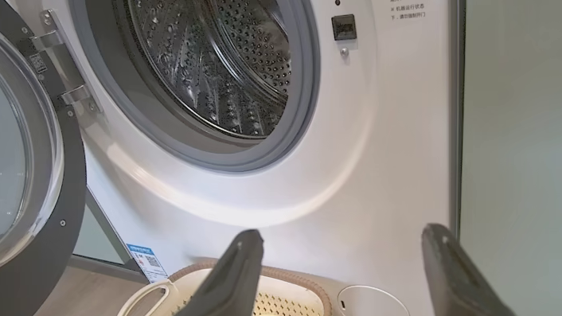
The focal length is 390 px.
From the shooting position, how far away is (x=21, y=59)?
50.9 cm

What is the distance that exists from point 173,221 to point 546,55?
55.6 cm

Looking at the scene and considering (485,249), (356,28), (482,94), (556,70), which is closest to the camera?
(556,70)

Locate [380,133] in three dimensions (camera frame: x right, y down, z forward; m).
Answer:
(0.101, -0.025, 0.390)

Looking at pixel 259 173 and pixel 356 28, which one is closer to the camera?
pixel 356 28

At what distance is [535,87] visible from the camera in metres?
0.300

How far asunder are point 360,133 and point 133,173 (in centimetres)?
37.9

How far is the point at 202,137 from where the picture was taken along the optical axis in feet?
1.903

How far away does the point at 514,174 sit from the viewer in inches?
13.58

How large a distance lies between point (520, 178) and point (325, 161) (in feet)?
0.690

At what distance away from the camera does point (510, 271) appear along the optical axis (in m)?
0.401

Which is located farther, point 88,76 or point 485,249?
point 88,76

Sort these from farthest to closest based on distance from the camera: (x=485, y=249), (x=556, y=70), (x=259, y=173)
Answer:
(x=259, y=173) > (x=485, y=249) > (x=556, y=70)

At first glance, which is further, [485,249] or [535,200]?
[485,249]

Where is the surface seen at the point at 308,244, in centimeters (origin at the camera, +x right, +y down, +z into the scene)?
(3.7, 11.9, 53.1)

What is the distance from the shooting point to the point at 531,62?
0.962ft

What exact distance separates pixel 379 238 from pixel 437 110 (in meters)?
0.186

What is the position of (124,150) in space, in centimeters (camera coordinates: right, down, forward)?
(-23.1, -1.0, 63.0)

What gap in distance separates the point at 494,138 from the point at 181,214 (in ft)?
1.525

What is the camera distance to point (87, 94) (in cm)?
58.9

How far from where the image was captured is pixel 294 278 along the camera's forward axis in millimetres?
571

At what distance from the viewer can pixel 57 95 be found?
1.818 ft

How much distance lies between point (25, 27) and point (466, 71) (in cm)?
51.1
